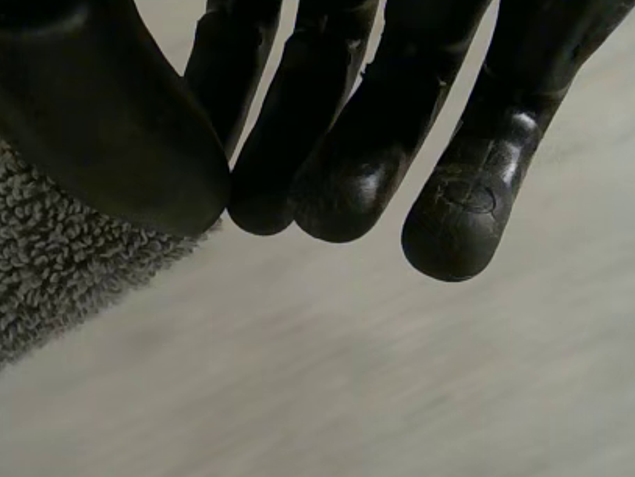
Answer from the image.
Where along the depth axis is the spot at pixel (x=383, y=286), counting from the camera?
60.5 cm
For the log: distance between the spot at pixel (x=300, y=409) and the spot at pixel (x=305, y=371)?
3.4 cm
depth of the spot at pixel (x=401, y=367)
58.5 cm
Estimate the true distance between the spot at pixel (x=383, y=286) and the spot at pixel (x=401, y=367).
8.0 cm
From this vantage point, how far off is the spot at pixel (x=300, y=409)?
55.3 cm
how far is it the spot at pixel (x=319, y=251) to the spot at pixel (x=593, y=111)
35.4 cm
